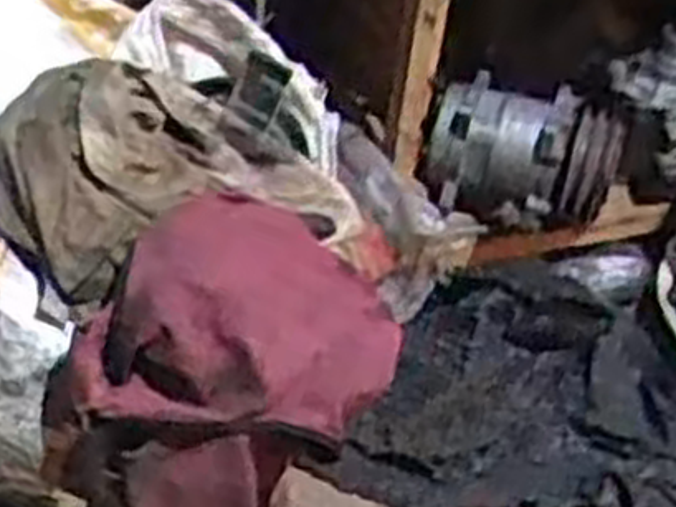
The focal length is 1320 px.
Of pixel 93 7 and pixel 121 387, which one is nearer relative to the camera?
pixel 121 387

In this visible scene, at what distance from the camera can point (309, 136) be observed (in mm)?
1109

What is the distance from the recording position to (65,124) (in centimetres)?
96.9

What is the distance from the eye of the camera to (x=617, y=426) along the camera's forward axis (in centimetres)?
126.2

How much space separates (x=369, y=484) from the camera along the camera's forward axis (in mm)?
1166

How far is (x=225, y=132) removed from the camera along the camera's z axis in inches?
42.11

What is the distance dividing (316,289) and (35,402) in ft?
0.72

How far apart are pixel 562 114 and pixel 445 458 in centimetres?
39.1

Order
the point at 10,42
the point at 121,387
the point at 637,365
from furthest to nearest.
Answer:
1. the point at 637,365
2. the point at 10,42
3. the point at 121,387

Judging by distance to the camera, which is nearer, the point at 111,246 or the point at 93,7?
the point at 111,246

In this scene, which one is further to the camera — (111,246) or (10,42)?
(10,42)

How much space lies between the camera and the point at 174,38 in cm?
109.9

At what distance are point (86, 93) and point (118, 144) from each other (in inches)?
1.85

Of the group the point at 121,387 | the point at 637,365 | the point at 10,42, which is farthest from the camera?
the point at 637,365

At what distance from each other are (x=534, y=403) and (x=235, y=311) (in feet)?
1.49

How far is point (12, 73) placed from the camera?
1.06m

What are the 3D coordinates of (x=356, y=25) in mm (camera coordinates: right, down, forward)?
(19, -241, 1417)

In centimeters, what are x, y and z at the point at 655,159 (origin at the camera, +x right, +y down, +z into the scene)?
(32.9, -9.8, 141.5)

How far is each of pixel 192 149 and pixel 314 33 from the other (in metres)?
0.43

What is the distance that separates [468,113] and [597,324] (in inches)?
9.82

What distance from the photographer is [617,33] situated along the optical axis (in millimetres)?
1678

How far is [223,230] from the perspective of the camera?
92.0cm

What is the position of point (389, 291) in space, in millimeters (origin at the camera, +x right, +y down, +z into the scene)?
(51, 38, 1330)
